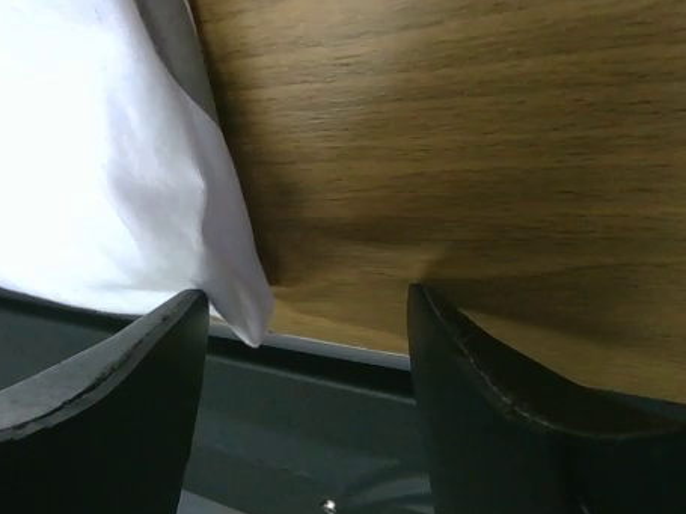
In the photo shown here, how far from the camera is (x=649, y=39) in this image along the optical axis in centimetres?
9.2

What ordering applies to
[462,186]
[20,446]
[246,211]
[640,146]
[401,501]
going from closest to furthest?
[20,446] < [640,146] < [462,186] < [246,211] < [401,501]

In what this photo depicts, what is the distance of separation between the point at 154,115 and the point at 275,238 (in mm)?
54

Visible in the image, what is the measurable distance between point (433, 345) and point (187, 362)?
52 mm

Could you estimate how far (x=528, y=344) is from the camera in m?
0.150

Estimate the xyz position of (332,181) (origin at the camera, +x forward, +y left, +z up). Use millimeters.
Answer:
(144, 3, 18)

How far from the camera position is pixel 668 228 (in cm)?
11.2

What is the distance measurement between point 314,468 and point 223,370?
5.9 cm

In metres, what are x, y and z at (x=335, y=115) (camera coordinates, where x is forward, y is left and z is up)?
(0.130, 0.002, 0.031)

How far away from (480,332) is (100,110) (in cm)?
9.5

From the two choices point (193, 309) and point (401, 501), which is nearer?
point (193, 309)

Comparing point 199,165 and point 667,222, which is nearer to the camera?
point 667,222

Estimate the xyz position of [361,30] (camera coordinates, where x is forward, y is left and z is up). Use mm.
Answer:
(114, -4, 44)

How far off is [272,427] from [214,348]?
0.043 m

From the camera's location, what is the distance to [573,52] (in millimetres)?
98

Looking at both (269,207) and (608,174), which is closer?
(608,174)

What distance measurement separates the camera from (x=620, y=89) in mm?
99

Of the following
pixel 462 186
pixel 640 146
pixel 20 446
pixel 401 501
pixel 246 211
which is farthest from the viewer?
pixel 401 501

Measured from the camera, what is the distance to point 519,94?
0.108 metres

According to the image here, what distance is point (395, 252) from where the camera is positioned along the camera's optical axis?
150 millimetres

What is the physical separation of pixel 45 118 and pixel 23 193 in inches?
1.55

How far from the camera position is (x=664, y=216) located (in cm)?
11.1

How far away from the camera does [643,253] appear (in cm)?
11.8
